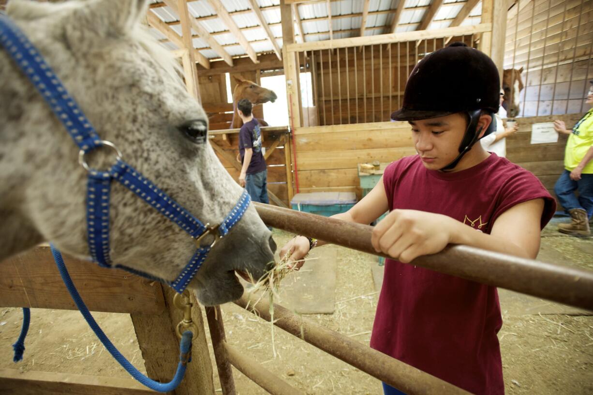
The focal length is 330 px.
less depth (the brown horse in stall at (251, 96) vs the black riding helmet at (453, 91)):
The black riding helmet.
farther item, the surface at (8, 287) vs the surface at (154, 98):
The surface at (8, 287).
depth at the surface at (140, 155):
0.637 m.
measured distance the brown horse in stall at (251, 96) to the surface at (8, 287):
3.290 m.
distance the black riding helmet at (453, 91) to the surface at (154, 98):
0.645 m.
camera-to-surface at (126, 293) distance:
0.842 m.
estimated 3D distance, the surface at (140, 155) to the surface at (126, 293):
0.404 m.
